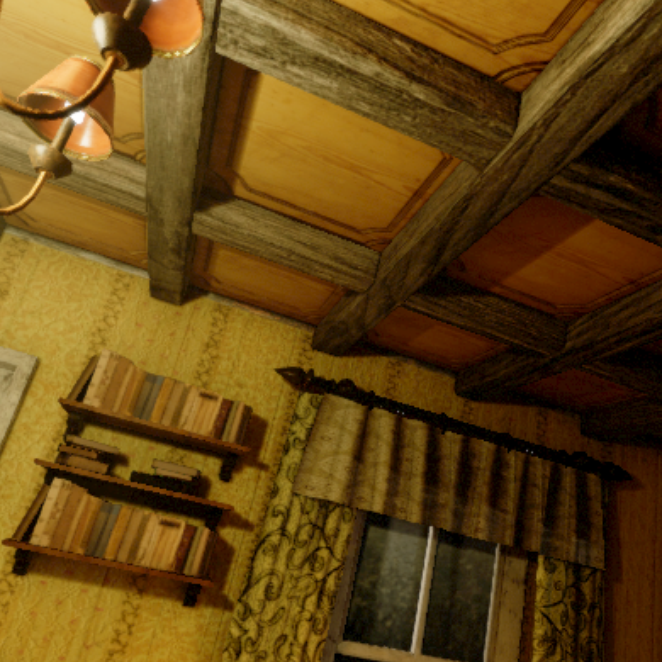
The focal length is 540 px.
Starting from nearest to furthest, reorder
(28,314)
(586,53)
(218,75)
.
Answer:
(586,53) → (218,75) → (28,314)

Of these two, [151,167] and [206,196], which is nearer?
[151,167]

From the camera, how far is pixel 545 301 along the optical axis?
2118 mm

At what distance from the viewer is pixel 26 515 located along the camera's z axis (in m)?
2.04

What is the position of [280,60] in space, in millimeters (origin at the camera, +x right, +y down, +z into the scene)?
(-108, -584, 1226)

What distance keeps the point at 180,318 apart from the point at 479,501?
5.66 ft

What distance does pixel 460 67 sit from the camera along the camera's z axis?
1262mm

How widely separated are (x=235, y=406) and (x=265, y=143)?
1.17 metres

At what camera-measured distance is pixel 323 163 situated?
1.68 meters

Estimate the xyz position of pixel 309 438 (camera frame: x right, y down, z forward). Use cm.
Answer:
(-10, 50, 245)

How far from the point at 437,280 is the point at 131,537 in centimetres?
156

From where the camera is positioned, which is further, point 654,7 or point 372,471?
point 372,471

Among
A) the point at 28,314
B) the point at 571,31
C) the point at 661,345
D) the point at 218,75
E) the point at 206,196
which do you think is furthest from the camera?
the point at 28,314

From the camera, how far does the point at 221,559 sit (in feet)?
7.84

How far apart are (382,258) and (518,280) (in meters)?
0.51

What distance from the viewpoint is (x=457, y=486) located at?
263 cm

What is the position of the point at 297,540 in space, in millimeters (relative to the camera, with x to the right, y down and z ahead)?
(-146, 937, 2358)

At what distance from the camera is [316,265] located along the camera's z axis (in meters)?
2.03

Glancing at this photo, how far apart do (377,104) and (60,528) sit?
1870mm

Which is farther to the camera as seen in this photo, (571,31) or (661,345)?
(661,345)

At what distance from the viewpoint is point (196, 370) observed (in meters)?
2.62

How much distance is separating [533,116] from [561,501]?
220 centimetres

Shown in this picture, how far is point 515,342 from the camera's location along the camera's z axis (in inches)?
88.5
